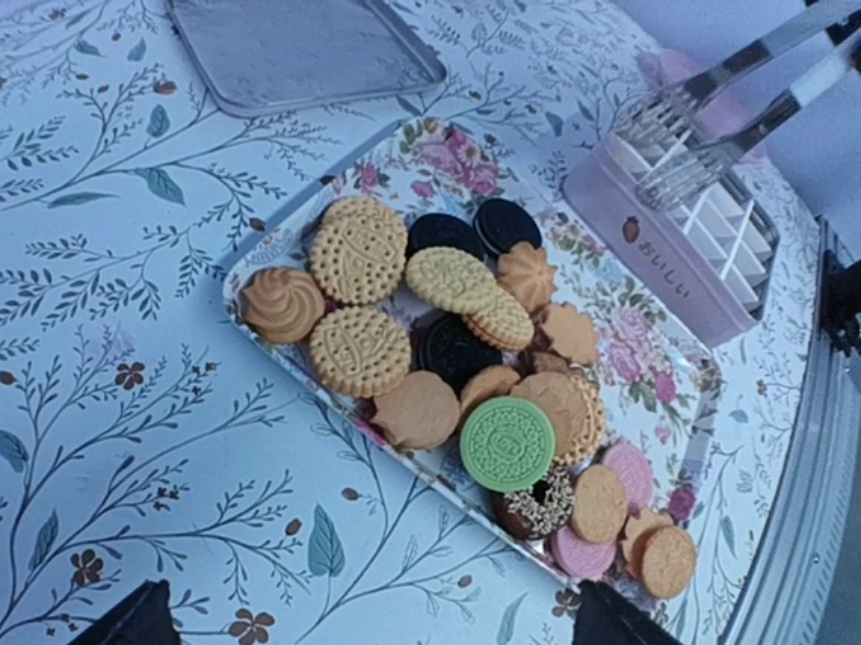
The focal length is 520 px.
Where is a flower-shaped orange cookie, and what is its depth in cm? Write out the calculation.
Location: (526, 275)
Edges: (508, 253), (552, 295)
Size in pixels = sqrt((552 - 508)**2 + (295 - 253)**2) = 61 px
Real size ~ 3.6 cm
Depth = focal length * real size / size in pixels = 520 * 3.6 / 61 = 30.7 cm
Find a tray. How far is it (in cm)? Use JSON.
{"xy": [272, 56], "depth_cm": 32.9}
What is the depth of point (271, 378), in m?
0.243
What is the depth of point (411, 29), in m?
0.375
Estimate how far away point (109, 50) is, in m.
0.293
